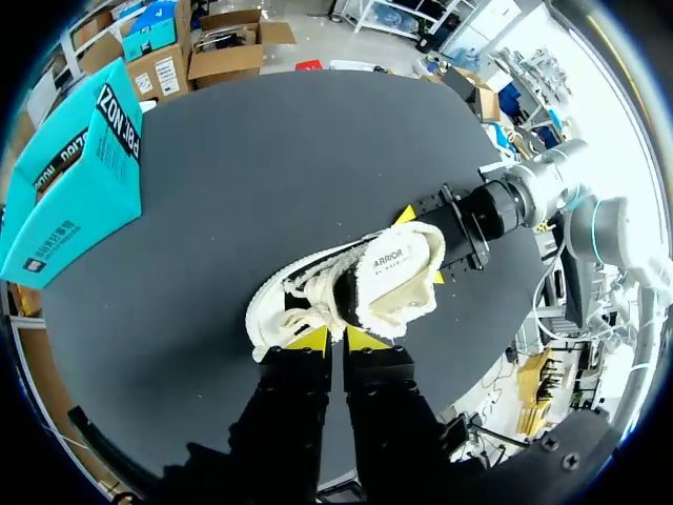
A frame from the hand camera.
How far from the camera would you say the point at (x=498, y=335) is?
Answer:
13.2 in.
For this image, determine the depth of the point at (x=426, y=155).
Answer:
14.6 in.
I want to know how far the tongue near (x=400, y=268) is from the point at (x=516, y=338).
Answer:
70.8 in.
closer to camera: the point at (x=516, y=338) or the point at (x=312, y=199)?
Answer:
The point at (x=312, y=199).
